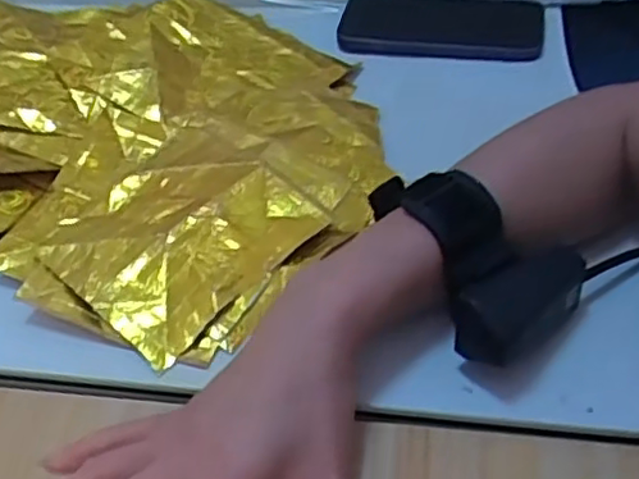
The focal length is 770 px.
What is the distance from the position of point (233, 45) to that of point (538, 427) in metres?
0.342

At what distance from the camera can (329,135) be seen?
0.467 m

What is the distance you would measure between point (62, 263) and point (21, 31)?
22.1cm

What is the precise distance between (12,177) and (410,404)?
0.275m

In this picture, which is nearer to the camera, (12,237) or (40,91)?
(12,237)

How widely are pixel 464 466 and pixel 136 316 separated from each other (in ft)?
0.573

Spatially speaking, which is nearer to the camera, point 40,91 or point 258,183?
point 258,183

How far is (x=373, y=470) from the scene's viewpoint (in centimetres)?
34.3

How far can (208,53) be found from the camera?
542mm

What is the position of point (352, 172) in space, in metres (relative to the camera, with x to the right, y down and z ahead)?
(0.019, -0.039, 0.449)

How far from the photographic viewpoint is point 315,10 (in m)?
0.630

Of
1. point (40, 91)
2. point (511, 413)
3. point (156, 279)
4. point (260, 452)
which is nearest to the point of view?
point (260, 452)

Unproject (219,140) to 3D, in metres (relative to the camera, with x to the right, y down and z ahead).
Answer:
(-0.061, -0.061, 0.470)

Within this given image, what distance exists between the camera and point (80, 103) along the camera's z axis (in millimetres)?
498

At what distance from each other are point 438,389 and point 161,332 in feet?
0.456

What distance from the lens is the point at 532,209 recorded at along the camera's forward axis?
1.296 ft

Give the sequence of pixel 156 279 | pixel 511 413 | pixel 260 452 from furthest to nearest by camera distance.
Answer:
pixel 156 279
pixel 511 413
pixel 260 452

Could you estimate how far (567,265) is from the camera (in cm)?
37.3

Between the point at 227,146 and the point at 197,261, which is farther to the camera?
the point at 227,146

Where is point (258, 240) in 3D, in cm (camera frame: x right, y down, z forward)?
(-3.3, 0.0, 41.6)

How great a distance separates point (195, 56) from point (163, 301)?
0.220 meters

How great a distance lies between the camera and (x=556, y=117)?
0.401 meters

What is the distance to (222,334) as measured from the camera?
383mm
